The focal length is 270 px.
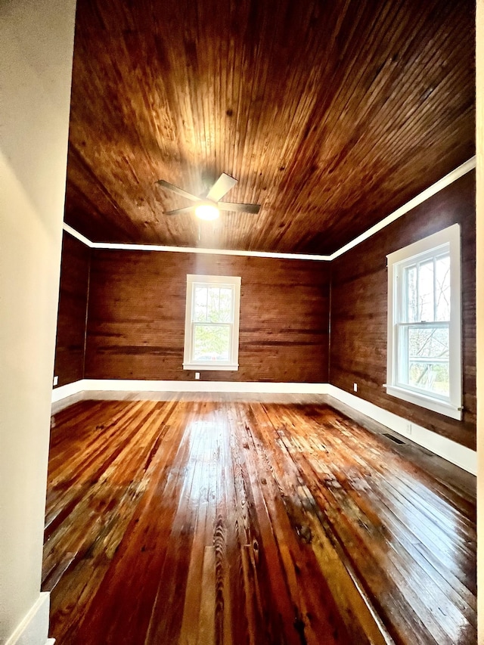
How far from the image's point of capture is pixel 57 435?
3.07 metres

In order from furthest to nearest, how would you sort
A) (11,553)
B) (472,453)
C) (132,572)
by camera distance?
(472,453) → (132,572) → (11,553)

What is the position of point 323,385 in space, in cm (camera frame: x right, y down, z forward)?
(167, 129, 564)

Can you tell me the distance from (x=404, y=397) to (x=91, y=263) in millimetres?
5715

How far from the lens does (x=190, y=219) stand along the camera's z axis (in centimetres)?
414

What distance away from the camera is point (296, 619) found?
1.13 metres

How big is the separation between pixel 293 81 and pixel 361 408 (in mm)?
4177

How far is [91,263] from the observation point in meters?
5.39

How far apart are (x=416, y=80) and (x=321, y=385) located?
4838 millimetres

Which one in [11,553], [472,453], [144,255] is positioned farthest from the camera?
[144,255]

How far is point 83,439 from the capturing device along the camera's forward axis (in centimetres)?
296

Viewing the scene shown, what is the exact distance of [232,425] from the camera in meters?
3.60

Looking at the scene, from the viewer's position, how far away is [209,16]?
4.72 ft

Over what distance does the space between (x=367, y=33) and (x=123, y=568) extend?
121 inches

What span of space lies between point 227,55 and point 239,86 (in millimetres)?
216

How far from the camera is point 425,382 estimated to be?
10.3 ft

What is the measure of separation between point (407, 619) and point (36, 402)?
1.72 meters

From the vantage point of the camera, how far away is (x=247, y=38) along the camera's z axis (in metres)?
1.54

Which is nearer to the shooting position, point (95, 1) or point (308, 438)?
point (95, 1)

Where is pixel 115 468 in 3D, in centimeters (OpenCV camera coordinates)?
(-108, 125, 235)

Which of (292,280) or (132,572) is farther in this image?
(292,280)

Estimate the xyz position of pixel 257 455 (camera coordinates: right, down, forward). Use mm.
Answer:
(151, 1300, 2684)

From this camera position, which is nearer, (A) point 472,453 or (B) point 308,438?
(A) point 472,453
